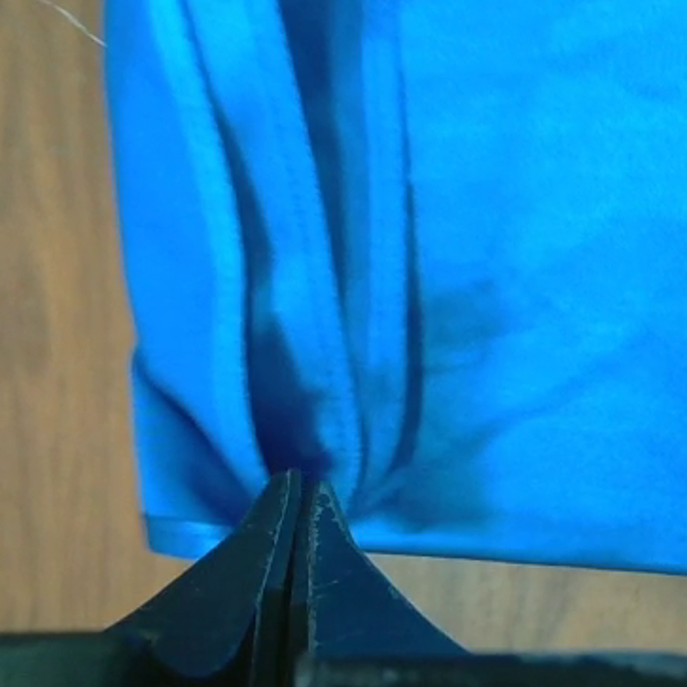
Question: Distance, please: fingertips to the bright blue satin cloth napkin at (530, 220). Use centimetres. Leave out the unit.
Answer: 8.4

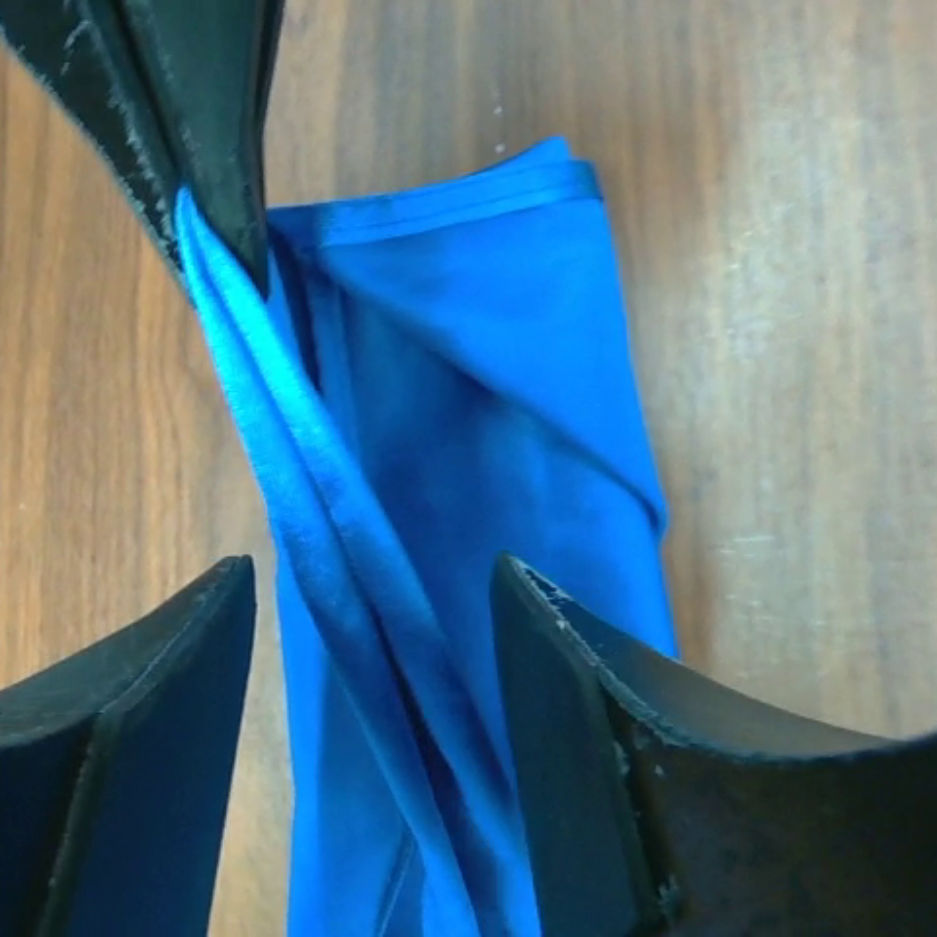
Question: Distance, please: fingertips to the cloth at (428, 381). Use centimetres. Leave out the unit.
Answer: 5.0

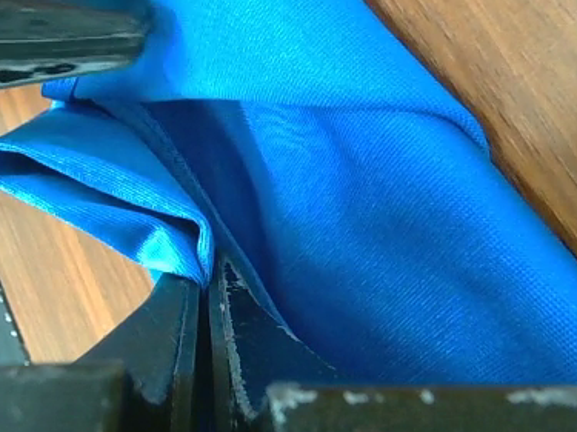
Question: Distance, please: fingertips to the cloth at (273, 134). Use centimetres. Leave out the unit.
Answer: 4.2

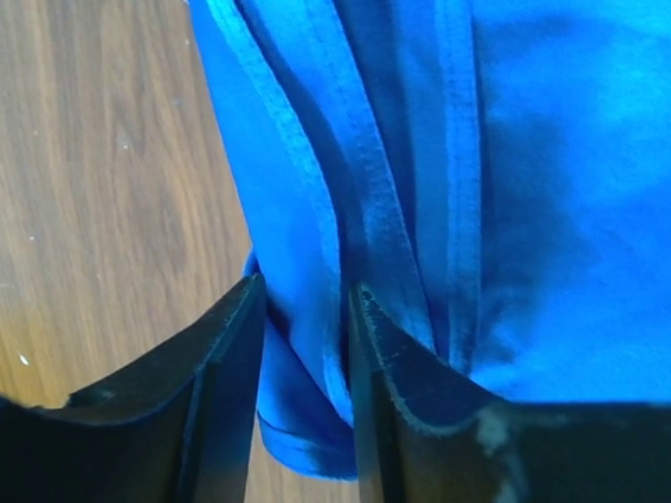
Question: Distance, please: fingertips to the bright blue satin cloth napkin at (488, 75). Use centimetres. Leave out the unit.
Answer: 7.4

